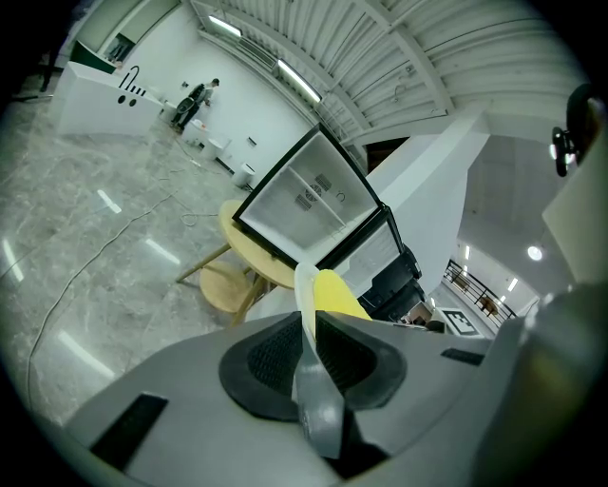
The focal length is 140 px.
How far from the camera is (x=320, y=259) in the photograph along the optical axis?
638mm

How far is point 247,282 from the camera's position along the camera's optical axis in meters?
0.953

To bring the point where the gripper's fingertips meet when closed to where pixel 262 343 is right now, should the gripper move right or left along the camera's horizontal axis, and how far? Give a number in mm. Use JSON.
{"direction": "left", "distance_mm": 30}

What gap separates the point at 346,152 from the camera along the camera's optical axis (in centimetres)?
45.6

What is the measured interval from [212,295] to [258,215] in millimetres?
511

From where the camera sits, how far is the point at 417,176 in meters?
0.672

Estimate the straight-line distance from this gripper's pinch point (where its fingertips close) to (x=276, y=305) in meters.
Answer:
0.876

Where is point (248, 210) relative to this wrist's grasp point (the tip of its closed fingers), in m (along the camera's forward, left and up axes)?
(0.389, 0.218, 0.171)

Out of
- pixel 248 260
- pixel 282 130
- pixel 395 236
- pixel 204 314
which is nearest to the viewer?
pixel 248 260

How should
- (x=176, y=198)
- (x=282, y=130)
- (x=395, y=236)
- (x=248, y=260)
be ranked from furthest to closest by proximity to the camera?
(x=282, y=130), (x=176, y=198), (x=395, y=236), (x=248, y=260)

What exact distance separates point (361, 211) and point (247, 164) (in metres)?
3.780

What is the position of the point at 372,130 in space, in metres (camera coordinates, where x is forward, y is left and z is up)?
(1.953, -1.145, 1.912)

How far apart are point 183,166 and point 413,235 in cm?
302.2

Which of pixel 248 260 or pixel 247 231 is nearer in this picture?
pixel 248 260

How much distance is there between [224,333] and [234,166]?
4231mm

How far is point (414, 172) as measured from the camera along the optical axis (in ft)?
2.326

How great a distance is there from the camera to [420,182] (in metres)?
0.631

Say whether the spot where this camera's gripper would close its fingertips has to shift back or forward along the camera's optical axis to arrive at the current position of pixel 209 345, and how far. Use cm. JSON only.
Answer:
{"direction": "back", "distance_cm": 5.6}

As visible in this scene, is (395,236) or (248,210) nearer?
(248,210)

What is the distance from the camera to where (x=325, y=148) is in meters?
0.491

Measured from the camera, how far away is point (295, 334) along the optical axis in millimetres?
96

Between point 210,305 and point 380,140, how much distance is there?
3.158 meters

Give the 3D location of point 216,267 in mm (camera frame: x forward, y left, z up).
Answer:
(830, 576, -162)

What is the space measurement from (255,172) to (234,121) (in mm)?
1484

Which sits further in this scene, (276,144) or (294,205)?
(276,144)

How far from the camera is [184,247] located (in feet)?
3.275

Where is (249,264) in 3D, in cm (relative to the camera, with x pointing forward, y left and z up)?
(45.0, 18.5, -7.3)
